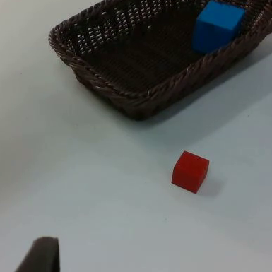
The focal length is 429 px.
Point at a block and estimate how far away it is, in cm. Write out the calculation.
Position in the image: (217, 25)
Opposite edges: (195, 21), (235, 35)
Span in the image = √((235 - 195)² + (35 - 21)²) = 42 px
Real span ≈ 5.5 cm
Distance = focal length × real span / span in the image = 429 × 5.5 / 42 = 56.2 cm
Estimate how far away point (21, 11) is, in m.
0.73
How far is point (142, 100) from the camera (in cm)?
48.1
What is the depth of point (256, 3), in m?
0.61
